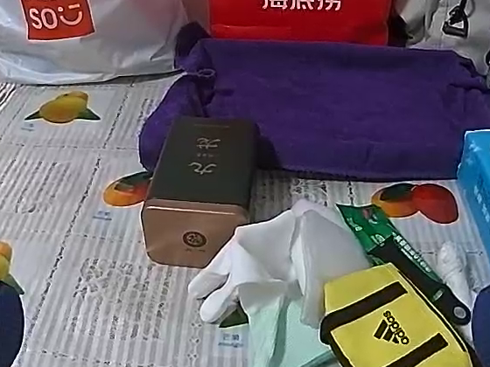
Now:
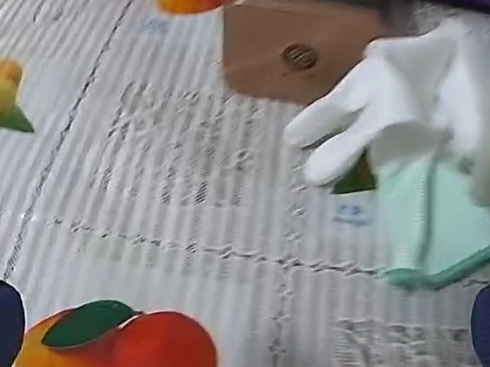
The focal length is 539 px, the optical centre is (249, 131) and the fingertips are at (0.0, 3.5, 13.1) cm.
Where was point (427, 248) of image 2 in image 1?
[278, 358]
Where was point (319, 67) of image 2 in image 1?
[207, 245]
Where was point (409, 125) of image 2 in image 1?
[255, 283]
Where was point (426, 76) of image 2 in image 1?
[278, 246]
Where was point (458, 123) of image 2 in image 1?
[299, 275]
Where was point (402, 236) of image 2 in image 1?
[260, 352]
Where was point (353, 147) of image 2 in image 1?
[224, 298]
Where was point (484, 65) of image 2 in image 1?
[312, 236]
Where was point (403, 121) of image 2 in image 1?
[249, 281]
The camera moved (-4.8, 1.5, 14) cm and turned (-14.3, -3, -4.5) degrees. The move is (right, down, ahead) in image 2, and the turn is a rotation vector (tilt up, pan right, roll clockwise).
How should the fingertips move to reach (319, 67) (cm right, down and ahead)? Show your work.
Match in image 1: (207, 245)
Lens distortion: small
Corrected for the turn = (207, 245) rotated by (14.3, 3, 4.5) degrees = (233, 106)
Shift in x = 233 - 319 = -86 px
Pixels from centre = 233 - 249 = -16 px
Depth = (focal length × move right - pixels from centre × move ahead) / shift = (539 × (-4.8) - (-16) × 14) / (-86) = (-2587.2 - (-224)) / (-86) = -2363.2 / (-86) = 27.5 cm
Right of the camera = (x - centre x) × depth / focal length = (319 - 249) × 27.5 / 539 = 3.6 cm
Down from the camera = (y - centre y) × depth / focal length = (67 - 131) × 27.5 / 539 = -3.3 cm
Offset = (right, down, depth) - fingertips = (3.6, -3.3, 27.5) - (0.0, 3.5, 13.1) = (3.6, -6.8, 14.4) cm
Between the fingers? no
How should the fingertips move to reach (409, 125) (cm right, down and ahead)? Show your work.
Match in image 1: (255, 283)
Lens distortion: small
Corrected for the turn = (255, 283) rotated by (14.3, 3, 4.5) degrees = (276, 146)
Shift in x = 276 - 409 = -133 px
Pixels from centre = 276 - 249 = 27 px
Depth = (focal length × move right - pixels from centre × move ahead) / shift = (539 × (-4.8) - 27 × 14) / (-133) = (-2587.2 - 378) / (-133) = -2965.2 / (-133) = 22.3 cm
Right of the camera ≈ 6.8 cm
Down from the camera ≈ -0.3 cm
Offset = (right, down, depth) - fingertips = (6.8, -0.3, 22.3) - (0.0, 3.5, 13.1) = (6.8, -3.8, 9.2) cm
Between the fingers? no
